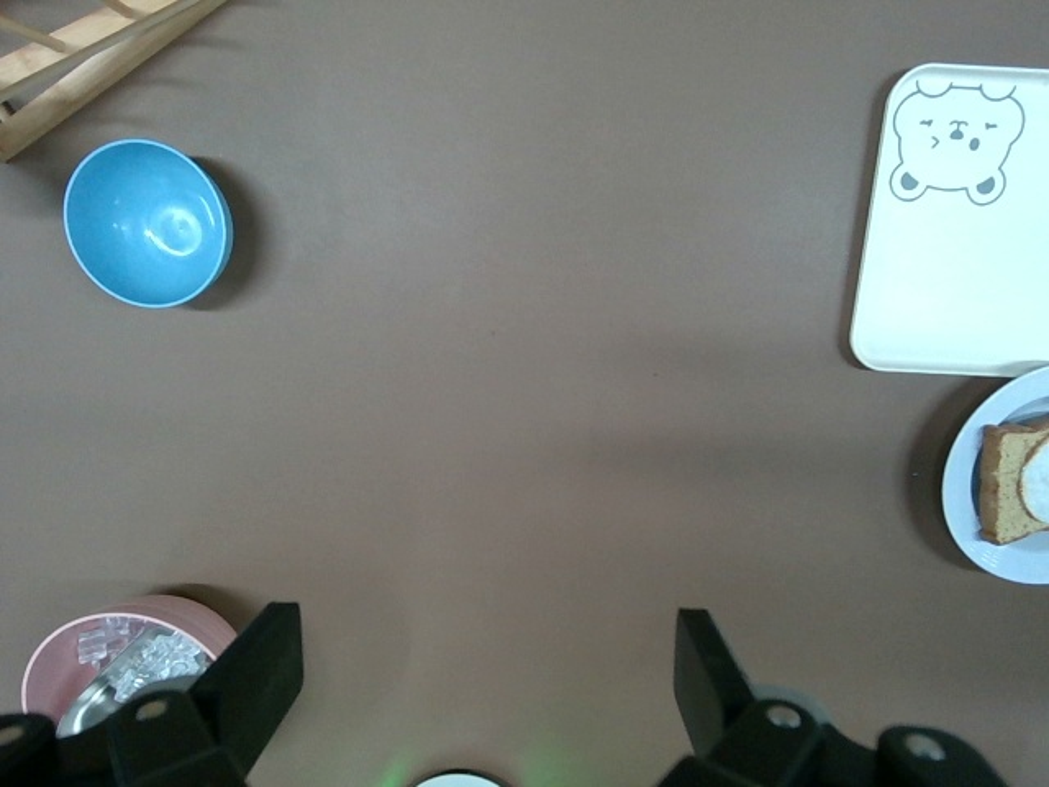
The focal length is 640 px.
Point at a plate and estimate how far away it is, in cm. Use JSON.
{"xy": [953, 286], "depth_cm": 58.0}
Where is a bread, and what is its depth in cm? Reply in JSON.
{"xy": [1013, 459], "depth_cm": 56.7}
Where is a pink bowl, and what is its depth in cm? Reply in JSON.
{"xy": [56, 679], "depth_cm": 60.1}
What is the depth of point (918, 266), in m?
0.576
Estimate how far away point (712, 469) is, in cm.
61.6
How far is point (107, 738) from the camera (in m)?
0.102
